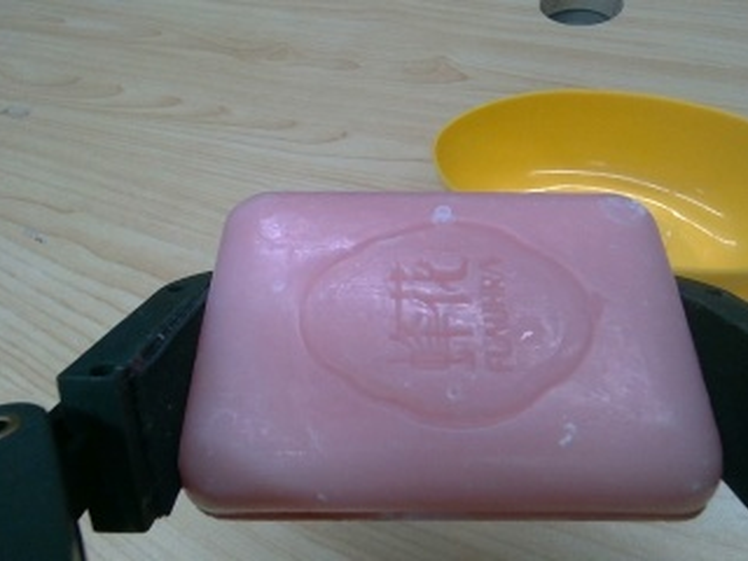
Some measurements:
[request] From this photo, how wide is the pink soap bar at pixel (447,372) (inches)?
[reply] The pink soap bar at pixel (447,372) measures 1.9 in across.
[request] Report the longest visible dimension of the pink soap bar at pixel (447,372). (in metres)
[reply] In the real world, the longest dimension of the pink soap bar at pixel (447,372) is about 0.071 m.
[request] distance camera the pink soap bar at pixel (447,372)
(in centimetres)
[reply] The pink soap bar at pixel (447,372) appears at a camera distance of 6.9 cm.
